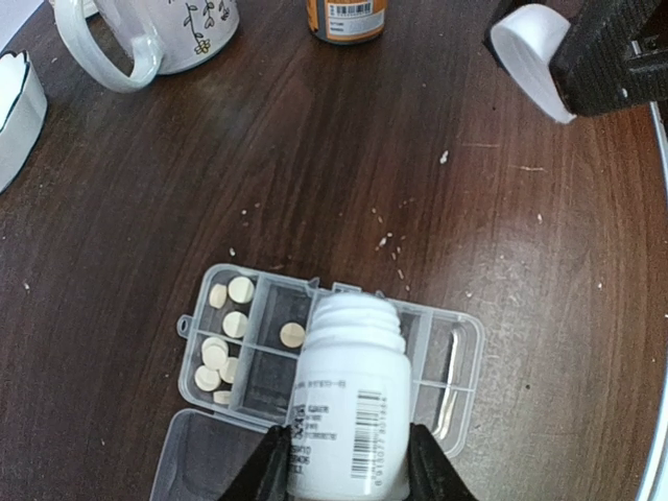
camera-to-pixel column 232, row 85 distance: 20.0 cm.
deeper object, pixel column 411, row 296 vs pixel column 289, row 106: Pixel column 289, row 106.
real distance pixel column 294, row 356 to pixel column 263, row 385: 2.1 cm.
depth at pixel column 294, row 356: 15.4 cm.
